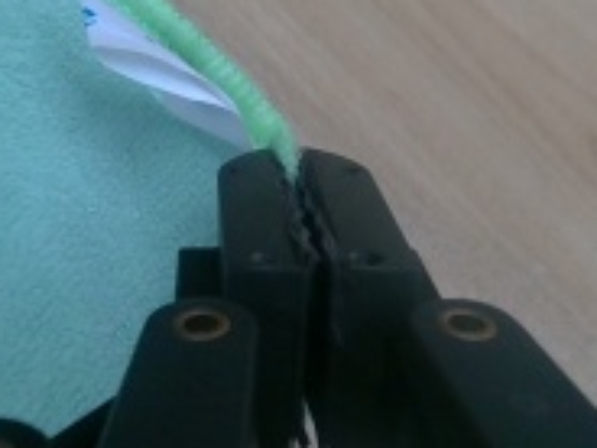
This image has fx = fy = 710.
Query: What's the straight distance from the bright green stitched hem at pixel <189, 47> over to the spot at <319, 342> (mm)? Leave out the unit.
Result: 99
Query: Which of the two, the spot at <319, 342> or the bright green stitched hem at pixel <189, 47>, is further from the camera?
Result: bright green stitched hem at pixel <189, 47>
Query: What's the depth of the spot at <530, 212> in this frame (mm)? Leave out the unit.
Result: 160
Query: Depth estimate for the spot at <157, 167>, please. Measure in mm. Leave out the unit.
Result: 153
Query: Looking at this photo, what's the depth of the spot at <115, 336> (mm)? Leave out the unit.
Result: 130
